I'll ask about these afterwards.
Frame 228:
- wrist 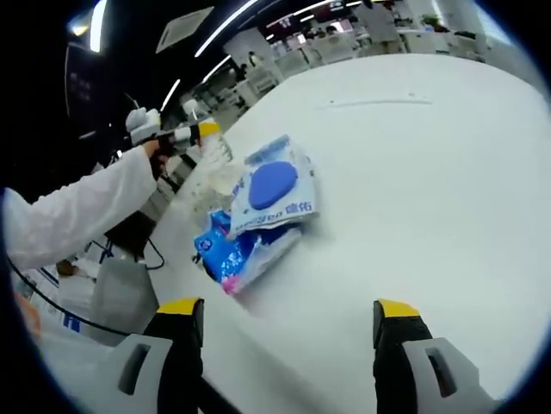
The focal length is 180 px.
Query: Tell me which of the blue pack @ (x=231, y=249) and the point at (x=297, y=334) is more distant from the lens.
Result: The blue pack @ (x=231, y=249)
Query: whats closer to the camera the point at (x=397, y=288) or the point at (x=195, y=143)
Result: The point at (x=397, y=288)
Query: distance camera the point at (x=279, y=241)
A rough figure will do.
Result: 179 mm
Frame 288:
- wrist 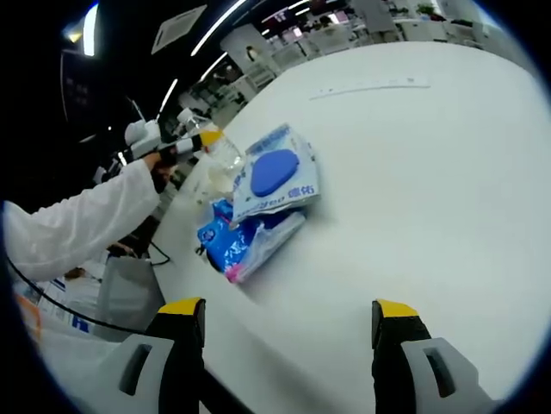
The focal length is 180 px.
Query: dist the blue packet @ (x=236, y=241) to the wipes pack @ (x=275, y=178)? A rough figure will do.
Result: 94 mm
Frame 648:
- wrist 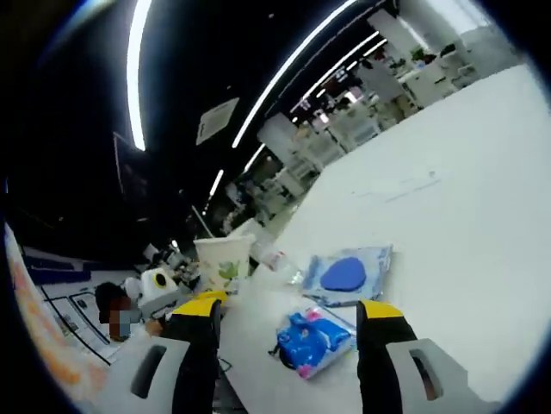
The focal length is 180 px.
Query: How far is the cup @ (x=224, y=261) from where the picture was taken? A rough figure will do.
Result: 217 mm
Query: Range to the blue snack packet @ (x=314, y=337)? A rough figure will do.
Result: 238 mm
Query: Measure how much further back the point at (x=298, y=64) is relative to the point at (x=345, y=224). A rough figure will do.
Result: 3181 mm
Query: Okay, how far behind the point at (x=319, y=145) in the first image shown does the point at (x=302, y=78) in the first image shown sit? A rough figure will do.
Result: 425 mm
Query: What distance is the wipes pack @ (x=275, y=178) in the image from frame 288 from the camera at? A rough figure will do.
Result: 231 mm
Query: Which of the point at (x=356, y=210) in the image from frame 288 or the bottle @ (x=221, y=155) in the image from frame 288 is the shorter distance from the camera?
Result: The point at (x=356, y=210) in the image from frame 288
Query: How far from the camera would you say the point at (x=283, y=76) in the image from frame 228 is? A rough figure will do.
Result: 2372 mm
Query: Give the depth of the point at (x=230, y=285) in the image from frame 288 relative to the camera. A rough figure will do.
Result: 219 mm
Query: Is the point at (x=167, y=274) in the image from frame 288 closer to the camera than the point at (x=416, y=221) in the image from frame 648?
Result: No
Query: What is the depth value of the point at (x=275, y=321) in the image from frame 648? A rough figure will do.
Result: 397 mm
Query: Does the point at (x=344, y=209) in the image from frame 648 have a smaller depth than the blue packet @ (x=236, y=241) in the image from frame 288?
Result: No
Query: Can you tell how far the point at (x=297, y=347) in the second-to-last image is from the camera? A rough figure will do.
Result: 134 mm
